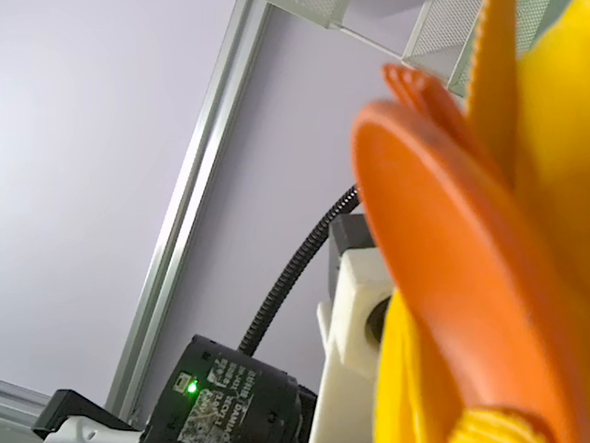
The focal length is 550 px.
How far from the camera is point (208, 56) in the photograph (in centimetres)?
63.7

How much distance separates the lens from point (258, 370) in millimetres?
270

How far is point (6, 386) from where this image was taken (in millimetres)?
806

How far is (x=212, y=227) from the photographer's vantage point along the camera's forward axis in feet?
2.254

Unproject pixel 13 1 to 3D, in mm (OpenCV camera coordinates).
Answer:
(-266, -210, 669)

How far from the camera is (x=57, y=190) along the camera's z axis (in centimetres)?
72.0

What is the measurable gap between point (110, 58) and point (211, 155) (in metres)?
0.138

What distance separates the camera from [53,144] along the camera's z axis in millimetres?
705

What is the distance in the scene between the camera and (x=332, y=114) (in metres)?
0.619

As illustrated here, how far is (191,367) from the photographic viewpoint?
262mm

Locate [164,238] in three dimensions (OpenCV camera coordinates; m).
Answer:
(-0.133, 0.017, 0.689)

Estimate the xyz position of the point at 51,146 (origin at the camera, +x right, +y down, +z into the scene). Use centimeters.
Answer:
(-24.6, -7.7, 70.7)

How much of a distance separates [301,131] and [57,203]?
0.285m

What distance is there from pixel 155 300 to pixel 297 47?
0.319 meters

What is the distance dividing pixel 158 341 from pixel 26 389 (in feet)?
0.578

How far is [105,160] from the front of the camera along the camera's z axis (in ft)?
2.285

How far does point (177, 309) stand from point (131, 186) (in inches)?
5.64
